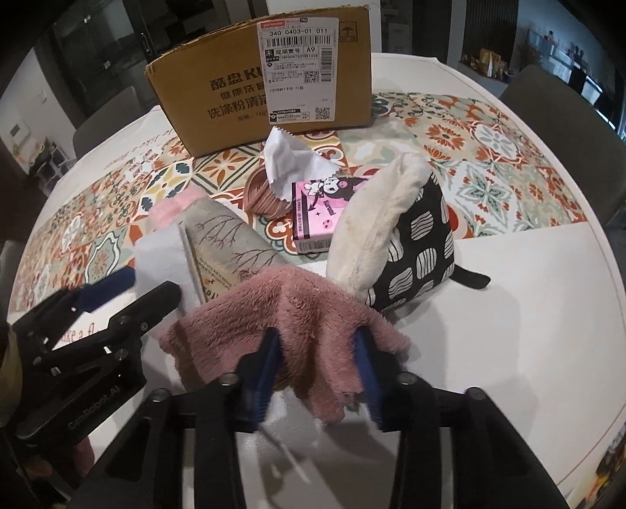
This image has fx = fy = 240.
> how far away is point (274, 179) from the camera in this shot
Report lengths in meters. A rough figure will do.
Around 0.17 m
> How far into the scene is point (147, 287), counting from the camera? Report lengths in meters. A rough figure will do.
Around 0.14 m
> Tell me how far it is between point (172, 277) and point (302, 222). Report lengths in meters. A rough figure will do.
Around 0.09 m
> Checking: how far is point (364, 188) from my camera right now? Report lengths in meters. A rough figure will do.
Around 0.14 m
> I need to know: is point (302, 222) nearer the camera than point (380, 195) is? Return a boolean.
False
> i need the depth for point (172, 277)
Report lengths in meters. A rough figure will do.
Around 0.13 m
